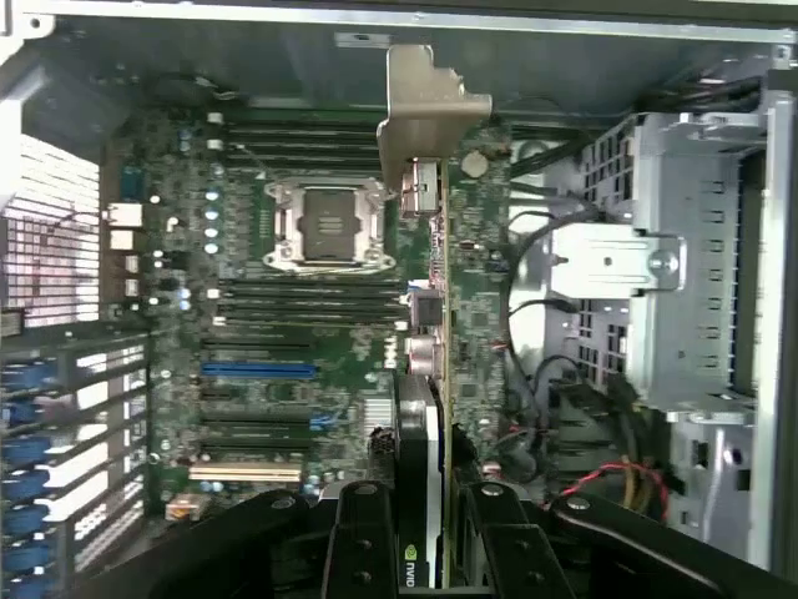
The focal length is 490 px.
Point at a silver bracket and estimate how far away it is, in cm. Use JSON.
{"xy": [600, 261], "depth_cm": 31.6}
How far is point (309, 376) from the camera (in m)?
0.39
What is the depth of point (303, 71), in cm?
32.3
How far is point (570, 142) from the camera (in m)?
0.40
